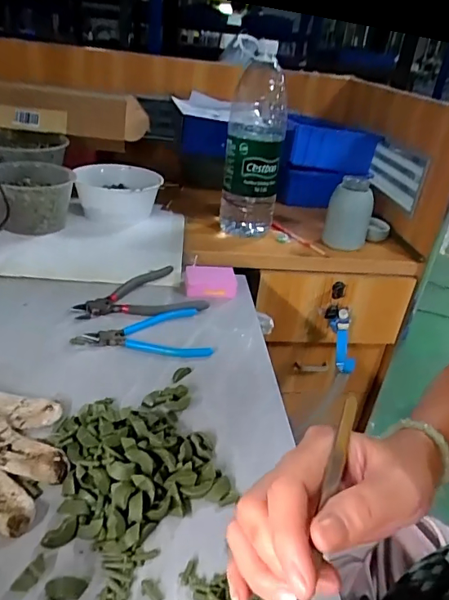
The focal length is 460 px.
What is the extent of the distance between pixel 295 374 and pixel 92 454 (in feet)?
2.100

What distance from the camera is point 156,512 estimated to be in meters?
0.356

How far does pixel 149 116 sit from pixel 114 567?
1.140 meters

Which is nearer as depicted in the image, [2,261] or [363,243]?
[2,261]

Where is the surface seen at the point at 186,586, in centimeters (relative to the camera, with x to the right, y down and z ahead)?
(-2.7, 20.0, 32.1)

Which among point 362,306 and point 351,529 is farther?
point 362,306

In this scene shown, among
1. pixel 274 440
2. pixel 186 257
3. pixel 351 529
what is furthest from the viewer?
pixel 186 257

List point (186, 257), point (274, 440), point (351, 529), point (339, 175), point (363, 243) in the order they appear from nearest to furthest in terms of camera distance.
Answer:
point (351, 529), point (274, 440), point (186, 257), point (363, 243), point (339, 175)

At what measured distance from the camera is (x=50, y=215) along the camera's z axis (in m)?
0.770

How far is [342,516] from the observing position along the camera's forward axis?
0.667 ft

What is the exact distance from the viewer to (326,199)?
1.107 metres

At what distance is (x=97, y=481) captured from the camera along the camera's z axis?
370 millimetres

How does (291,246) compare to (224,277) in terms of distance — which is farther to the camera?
(291,246)

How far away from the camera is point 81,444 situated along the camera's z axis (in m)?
0.404

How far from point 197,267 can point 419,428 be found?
45.9cm

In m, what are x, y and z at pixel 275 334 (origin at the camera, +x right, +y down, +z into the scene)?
(0.099, 0.068, 0.893)

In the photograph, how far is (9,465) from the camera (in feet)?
1.255

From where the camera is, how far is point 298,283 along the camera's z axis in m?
0.841

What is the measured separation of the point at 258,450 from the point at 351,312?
492mm

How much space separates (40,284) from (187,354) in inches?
10.81

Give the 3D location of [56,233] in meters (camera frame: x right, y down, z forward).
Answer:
(-0.285, -0.113, 0.780)

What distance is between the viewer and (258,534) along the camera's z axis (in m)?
0.212

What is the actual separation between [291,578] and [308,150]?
920mm
